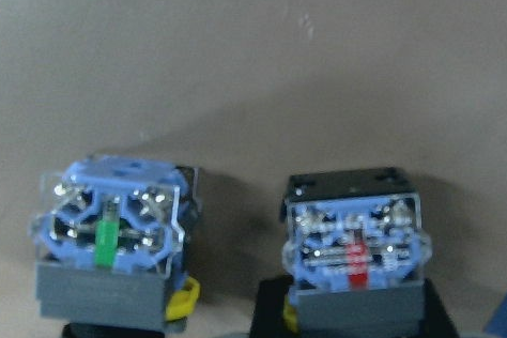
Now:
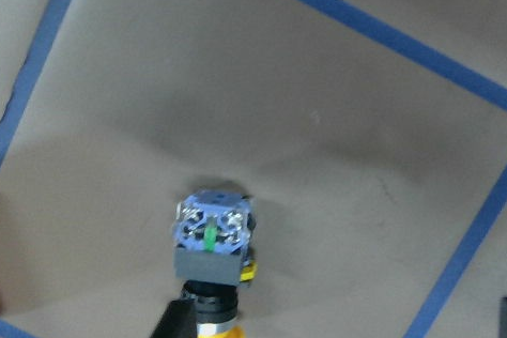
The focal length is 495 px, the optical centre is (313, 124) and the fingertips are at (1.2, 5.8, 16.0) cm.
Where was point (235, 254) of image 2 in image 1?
[156, 271]
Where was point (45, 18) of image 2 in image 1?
out of view
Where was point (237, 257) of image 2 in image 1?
[160, 277]
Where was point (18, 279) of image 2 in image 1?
out of view
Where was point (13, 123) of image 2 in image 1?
out of view
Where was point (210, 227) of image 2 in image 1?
[107, 220]
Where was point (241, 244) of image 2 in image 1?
[167, 252]
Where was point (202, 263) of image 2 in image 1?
[93, 291]
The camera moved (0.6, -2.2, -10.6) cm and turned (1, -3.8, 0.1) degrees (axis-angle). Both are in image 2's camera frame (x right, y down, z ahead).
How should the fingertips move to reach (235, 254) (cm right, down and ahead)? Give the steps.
Same point in image 1: (156, 271)
Lens distortion: small
Without the rotation = (156, 271) rotated by (-1, 3.8, -0.1) degrees = (191, 278)
Disparity in x = 191 - 235 = -44 px
Pixels from centre = 191 - 313 = -122 px
Depth = (focal length × move right - pixels from centre × move ahead) / disparity = (495 × 0.6 - (-122) × (-10.6)) / (-44) = (297 - 1293.2) / (-44) = -996.2 / (-44) = 22.6 cm
Right of the camera = (x - centre x) × depth / focal length = (235 - 313) × 22.6 / 495 = -3.6 cm
Down from the camera = (y - centre y) × depth / focal length = (254 - 124) × 22.6 / 495 = 5.9 cm
From the fingertips = (right, down, depth) - fingertips = (-3.6, 5.9, 22.6) - (1.2, 5.8, 16.0) = (-4.8, 0.1, 6.6) cm
Would closing now pinch that exact spot? no
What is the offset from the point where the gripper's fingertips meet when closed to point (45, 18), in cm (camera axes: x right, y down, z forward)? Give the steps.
Same point in image 1: out of view, so can't triangulate
Depth by eye ≈ 24.2 cm
Right of the camera = (x - centre x) × depth / focal length = (45 - 313) × 24.2 / 495 = -13.1 cm
Down from the camera = (y - centre y) × depth / focal length = (18 - 124) × 24.2 / 495 = -5.2 cm
From the fingertips = (right, down, depth) - fingertips = (-13.1, -5.2, 24.2) - (1.2, 5.8, 16.0) = (-14.3, -11.0, 8.2) cm
Would closing now pinch that exact spot? no
